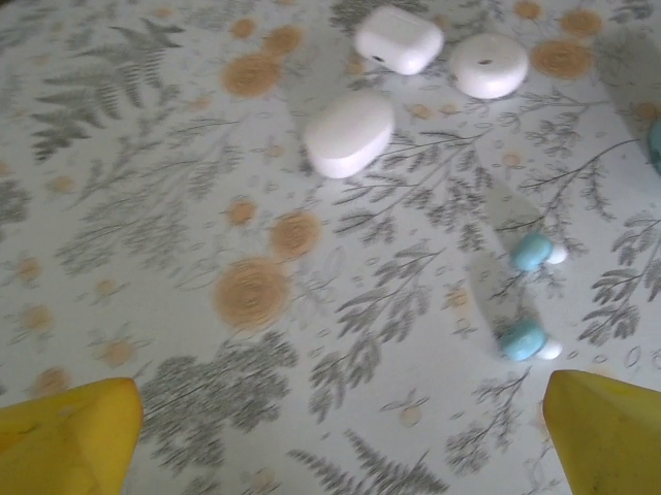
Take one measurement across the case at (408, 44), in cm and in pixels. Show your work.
Actual size ≈ 5.8 cm
Endpoints: (360, 23), (435, 56)
Size in pixels = √((435 − 360)² + (56 − 23)²) = 82 px
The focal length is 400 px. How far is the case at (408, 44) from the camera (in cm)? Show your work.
Distance = focal length × actual size / size in pixels = 400 × 5.8 / 82 = 28.3 cm
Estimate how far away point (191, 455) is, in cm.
19.1
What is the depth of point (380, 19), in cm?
27.9
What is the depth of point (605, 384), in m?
0.079
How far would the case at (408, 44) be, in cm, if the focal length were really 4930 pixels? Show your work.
Distance = focal length × actual size / size in pixels = 4930 × 5.8 / 82 = 348.7 cm
